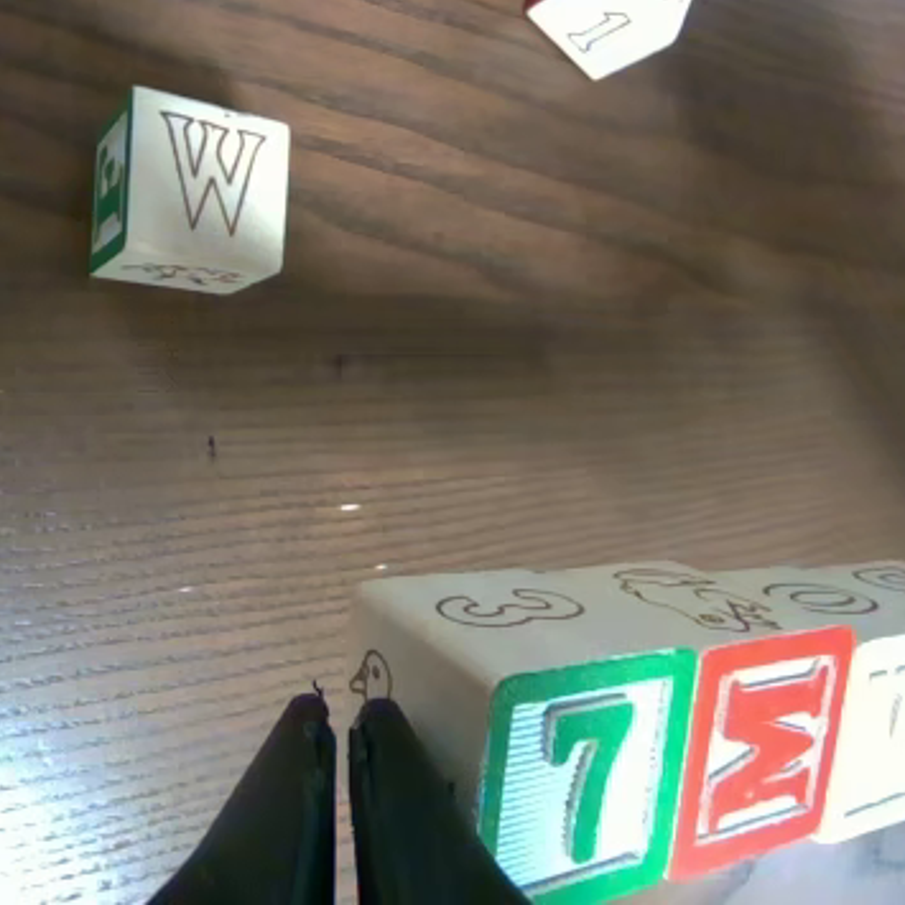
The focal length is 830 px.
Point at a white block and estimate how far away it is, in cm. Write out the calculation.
Position in the image: (192, 177)
Opposite edges: (96, 179), (283, 205)
Size in the image = √((283 − 96)² + (205 − 179)²) = 189 px
Actual size ≈ 3.7 cm
Depth = focal length × actual size ÷ size in the image = 830 × 3.7 ÷ 189 = 16.2 cm
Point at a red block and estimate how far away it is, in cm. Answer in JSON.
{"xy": [768, 692], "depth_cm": 10.0}
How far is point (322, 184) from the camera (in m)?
0.199
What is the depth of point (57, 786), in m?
0.171
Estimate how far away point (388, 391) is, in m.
0.210
